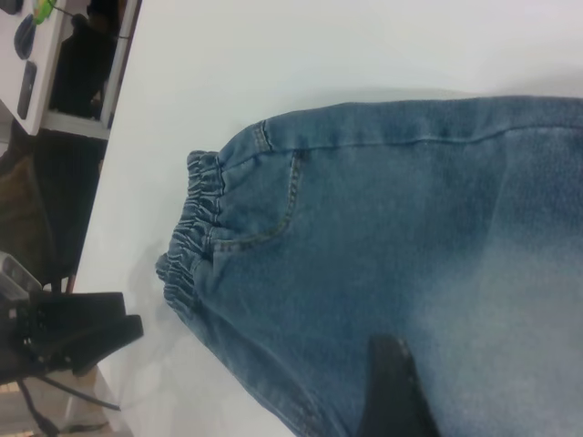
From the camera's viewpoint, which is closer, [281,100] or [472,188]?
[472,188]

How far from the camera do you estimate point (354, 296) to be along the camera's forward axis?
0.345 m

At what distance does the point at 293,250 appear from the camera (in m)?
0.391

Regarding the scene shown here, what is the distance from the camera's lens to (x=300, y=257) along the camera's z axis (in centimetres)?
38.6

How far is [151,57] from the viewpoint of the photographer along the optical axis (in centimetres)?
63.5

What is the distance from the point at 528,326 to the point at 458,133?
0.109 meters

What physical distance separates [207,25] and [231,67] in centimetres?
6.8

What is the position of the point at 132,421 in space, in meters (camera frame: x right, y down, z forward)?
(-0.174, 0.223, 0.632)

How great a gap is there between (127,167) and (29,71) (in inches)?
39.58

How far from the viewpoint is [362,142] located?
35.5 cm

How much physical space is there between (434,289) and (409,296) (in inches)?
0.66

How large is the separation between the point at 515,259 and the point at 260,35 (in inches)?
12.10

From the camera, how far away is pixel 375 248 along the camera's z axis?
33.7 centimetres

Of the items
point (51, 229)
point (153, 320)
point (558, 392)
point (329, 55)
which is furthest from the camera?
point (51, 229)

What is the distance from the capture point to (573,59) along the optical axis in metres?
0.286

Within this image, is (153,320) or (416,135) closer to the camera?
(416,135)

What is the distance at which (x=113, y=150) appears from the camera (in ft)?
2.301

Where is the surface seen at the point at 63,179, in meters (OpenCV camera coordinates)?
(-0.706, -0.141, 1.763)

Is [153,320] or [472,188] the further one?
[153,320]

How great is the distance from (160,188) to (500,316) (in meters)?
0.413

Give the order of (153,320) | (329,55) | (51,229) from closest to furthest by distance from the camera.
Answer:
1. (329,55)
2. (153,320)
3. (51,229)

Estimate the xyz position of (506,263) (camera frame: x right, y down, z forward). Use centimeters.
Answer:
(10.8, 1.9, 27.7)

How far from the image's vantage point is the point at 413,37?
14.17 inches
